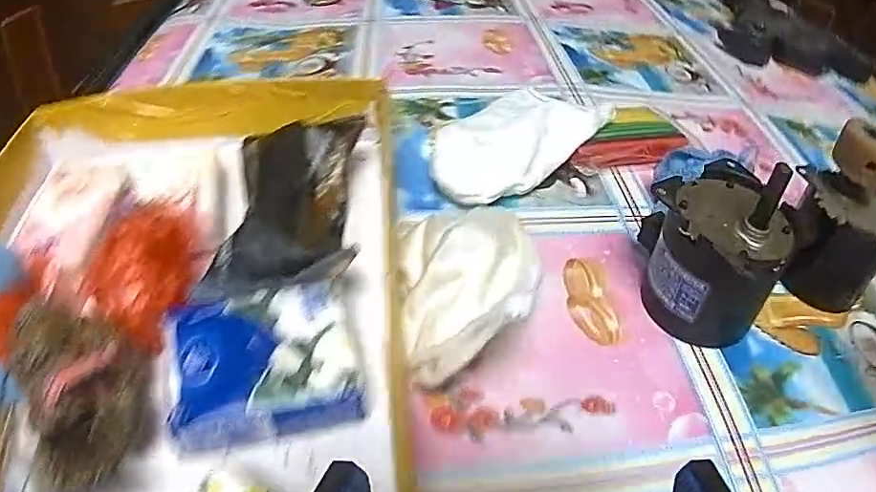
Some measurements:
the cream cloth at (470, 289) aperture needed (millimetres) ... 50
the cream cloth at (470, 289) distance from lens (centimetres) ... 21.6
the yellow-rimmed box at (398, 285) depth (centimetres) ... 21.3
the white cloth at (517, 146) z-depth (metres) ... 0.308
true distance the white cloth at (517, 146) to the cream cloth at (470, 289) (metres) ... 0.124
